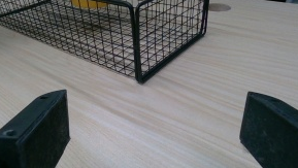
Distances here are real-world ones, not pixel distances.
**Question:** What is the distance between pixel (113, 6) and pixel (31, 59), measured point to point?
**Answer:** 0.22 m.

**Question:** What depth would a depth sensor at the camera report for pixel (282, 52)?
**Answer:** 0.27 m.

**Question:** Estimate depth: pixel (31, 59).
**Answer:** 0.27 m.

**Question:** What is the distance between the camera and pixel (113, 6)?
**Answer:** 0.44 m.

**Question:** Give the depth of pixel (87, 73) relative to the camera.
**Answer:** 0.24 m.

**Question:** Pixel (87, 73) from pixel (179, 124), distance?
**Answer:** 0.12 m.

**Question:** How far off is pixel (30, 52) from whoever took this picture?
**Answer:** 0.29 m.

